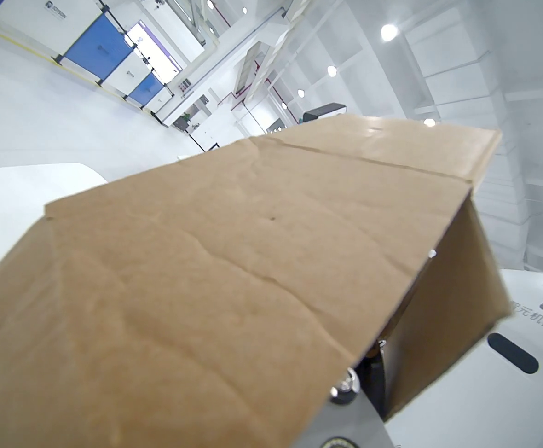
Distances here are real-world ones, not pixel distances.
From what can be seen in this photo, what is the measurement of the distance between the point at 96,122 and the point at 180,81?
12.120 feet

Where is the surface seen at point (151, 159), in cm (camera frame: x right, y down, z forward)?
(-208.2, -112.4, 371.0)

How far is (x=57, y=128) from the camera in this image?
193.5cm

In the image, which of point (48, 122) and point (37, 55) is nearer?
point (48, 122)

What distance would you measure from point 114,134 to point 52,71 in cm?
117.8

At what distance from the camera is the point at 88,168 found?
524mm

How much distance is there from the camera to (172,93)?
18.993 feet

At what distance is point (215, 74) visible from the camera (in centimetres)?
560.2

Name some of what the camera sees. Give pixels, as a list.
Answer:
- carton (228,270)

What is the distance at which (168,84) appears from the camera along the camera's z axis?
18.705 feet

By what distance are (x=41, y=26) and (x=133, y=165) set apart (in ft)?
7.380

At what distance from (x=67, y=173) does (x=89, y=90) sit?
4540mm

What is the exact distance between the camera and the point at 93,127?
264.3 cm

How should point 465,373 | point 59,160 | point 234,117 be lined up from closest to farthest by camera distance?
point 465,373 → point 59,160 → point 234,117

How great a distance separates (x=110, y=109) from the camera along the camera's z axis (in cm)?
372.4

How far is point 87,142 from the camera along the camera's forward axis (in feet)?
7.367

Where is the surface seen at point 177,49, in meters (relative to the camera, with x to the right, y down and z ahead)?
(-2.427, -4.538, 5.546)

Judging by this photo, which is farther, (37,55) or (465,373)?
(37,55)
